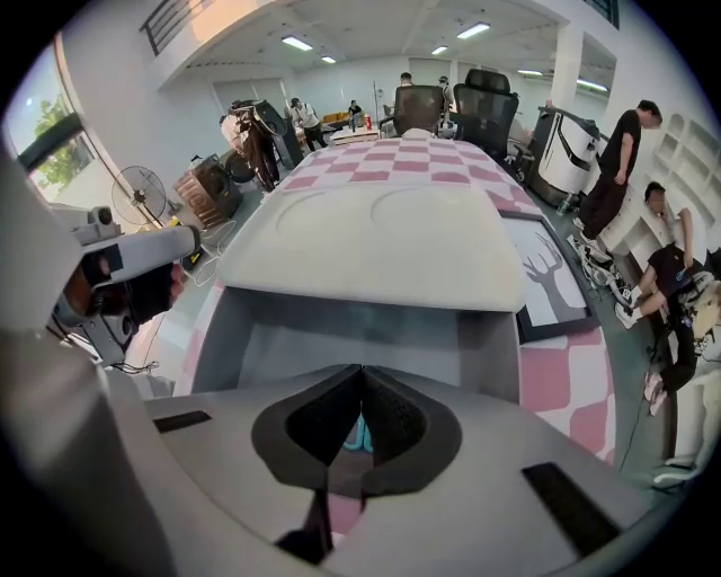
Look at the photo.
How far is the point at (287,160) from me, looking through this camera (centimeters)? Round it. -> 331 cm.
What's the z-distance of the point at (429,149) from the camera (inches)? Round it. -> About 16 in.
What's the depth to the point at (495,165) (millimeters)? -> Its depth is about 334 mm.
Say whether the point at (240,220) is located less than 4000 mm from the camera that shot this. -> yes
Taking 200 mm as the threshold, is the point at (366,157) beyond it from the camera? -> yes
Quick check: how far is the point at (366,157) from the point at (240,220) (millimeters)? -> Close to 2415 mm.
